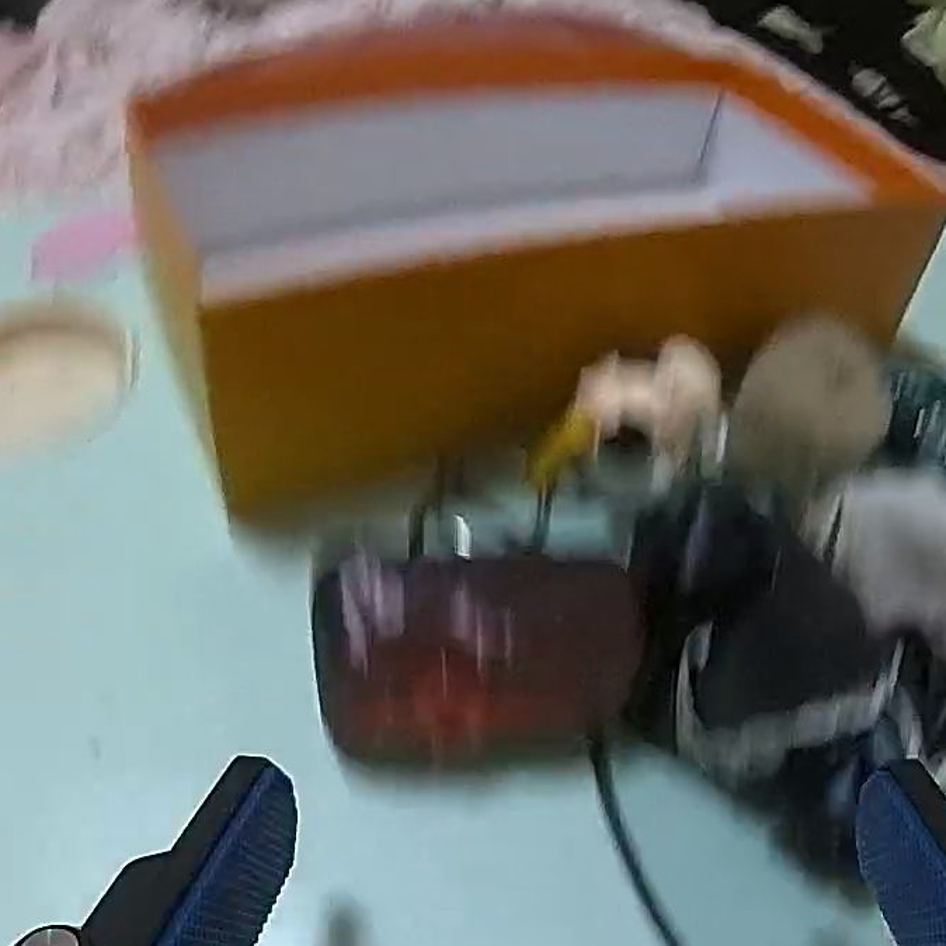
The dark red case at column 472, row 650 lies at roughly 14.2 centimeters from the camera.
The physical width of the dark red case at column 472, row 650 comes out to 5.7 centimeters.
